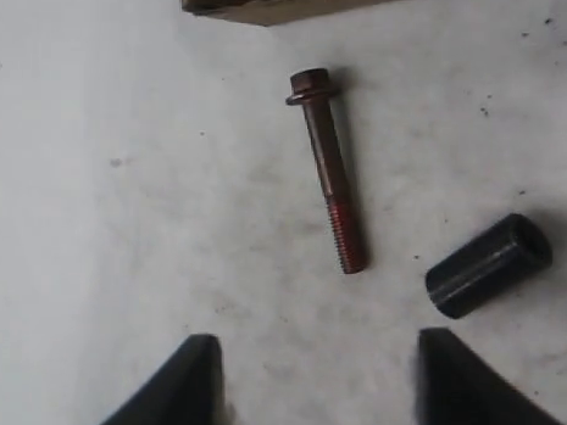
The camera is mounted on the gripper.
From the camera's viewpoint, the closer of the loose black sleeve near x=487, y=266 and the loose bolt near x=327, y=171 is the loose black sleeve.
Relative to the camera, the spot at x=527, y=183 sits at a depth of 17.1 cm.
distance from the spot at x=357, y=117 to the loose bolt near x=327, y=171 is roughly 2.2 cm
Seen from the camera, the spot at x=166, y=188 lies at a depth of 29.5 cm.
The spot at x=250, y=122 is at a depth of 25.0 cm.
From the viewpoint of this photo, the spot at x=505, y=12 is 17.2 cm away.
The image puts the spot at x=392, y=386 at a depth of 21.1 cm.
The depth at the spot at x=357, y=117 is 21.1 cm.
